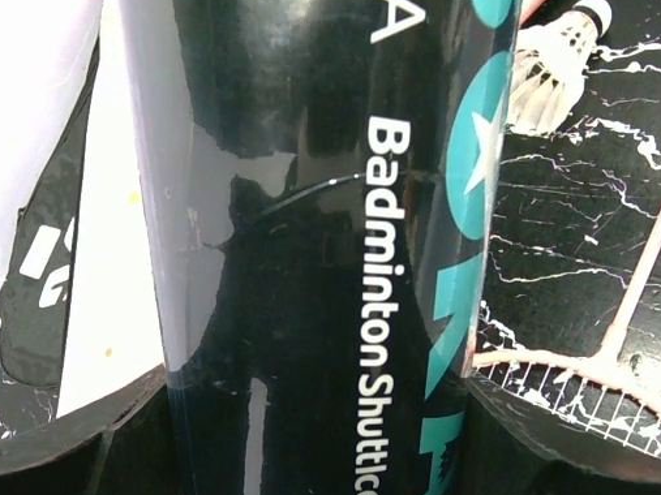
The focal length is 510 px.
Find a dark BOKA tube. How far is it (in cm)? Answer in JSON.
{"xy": [318, 119], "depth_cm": 7.2}
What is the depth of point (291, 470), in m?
0.092
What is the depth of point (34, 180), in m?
0.622
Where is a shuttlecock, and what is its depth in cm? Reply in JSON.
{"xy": [553, 50], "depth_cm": 28.9}
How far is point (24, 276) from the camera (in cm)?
57.6
